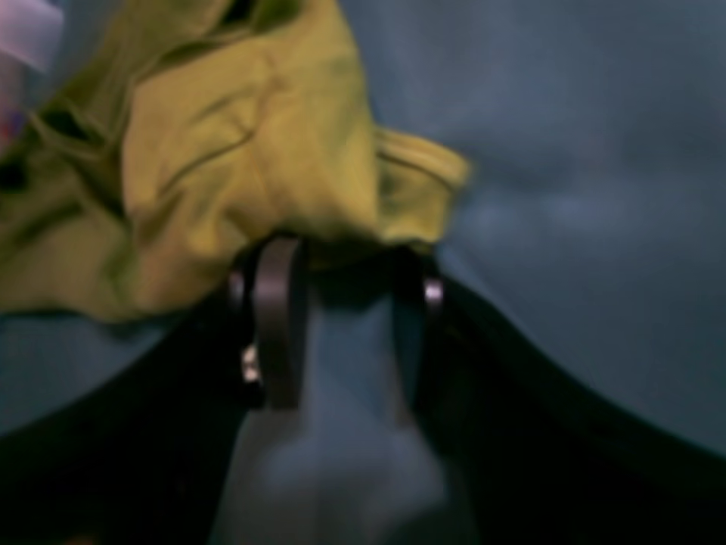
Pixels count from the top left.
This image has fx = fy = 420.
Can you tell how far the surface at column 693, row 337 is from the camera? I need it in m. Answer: 0.077
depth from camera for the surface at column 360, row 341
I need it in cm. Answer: 12.1
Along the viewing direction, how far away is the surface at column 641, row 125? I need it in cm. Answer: 8.8
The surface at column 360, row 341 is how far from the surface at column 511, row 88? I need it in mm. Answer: 78
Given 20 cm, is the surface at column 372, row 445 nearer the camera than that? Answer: yes
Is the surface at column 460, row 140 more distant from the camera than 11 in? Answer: no
